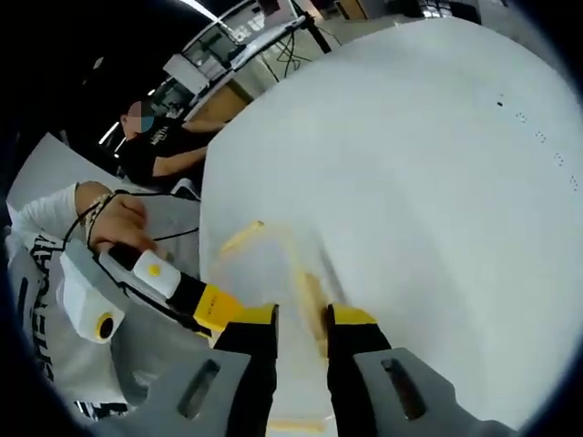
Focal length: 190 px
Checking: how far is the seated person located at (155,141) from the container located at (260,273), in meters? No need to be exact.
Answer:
1.01
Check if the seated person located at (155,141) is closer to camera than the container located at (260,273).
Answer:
nope
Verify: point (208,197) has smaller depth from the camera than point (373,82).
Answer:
nope
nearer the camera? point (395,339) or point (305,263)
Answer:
point (395,339)
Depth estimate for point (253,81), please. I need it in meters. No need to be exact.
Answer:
1.66
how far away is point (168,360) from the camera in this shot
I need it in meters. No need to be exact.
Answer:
0.21
